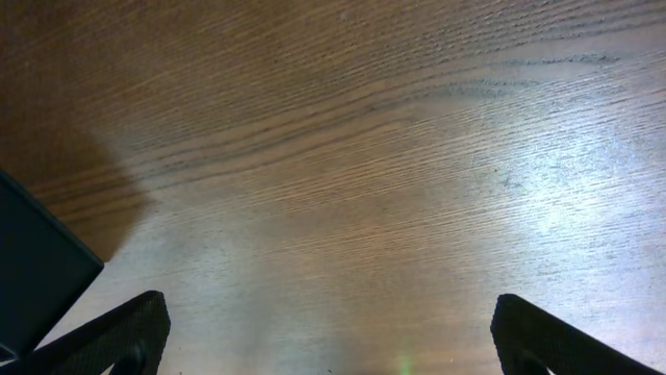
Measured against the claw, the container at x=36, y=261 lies left.
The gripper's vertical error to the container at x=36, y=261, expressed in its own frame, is 7.9 cm down.
